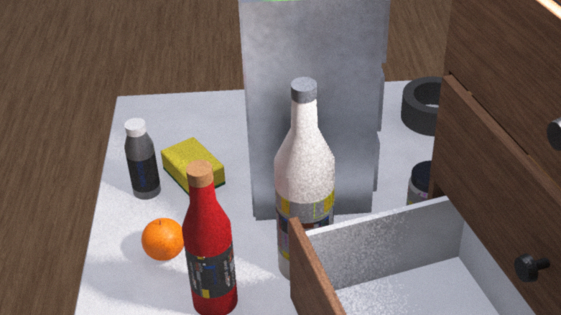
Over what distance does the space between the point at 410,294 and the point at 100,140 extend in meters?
1.66

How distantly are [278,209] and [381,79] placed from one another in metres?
0.23

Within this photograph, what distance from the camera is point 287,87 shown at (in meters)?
0.97

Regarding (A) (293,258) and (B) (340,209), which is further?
(B) (340,209)

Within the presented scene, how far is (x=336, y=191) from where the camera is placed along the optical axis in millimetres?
1089

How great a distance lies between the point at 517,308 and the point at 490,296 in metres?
0.06

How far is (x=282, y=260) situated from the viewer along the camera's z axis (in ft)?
3.31

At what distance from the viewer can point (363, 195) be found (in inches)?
43.25

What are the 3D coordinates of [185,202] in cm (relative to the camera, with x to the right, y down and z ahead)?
(-14.6, 6.9, 115.0)

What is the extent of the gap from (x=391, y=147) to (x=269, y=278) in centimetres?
34.6

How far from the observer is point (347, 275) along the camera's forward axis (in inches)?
38.43

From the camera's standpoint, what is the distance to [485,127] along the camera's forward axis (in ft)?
2.51

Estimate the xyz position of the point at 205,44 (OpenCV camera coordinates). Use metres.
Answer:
(-0.292, -0.439, 2.893)

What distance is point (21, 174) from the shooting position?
2.31 metres

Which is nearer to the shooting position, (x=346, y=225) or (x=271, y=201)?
(x=346, y=225)

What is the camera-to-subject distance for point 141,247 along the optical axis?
1.08 metres

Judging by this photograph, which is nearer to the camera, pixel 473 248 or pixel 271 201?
pixel 473 248

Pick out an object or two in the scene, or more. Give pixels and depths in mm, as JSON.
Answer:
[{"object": "sponge", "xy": [184, 156], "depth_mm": 1177}, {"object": "bottle", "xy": [208, 245], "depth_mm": 892}]
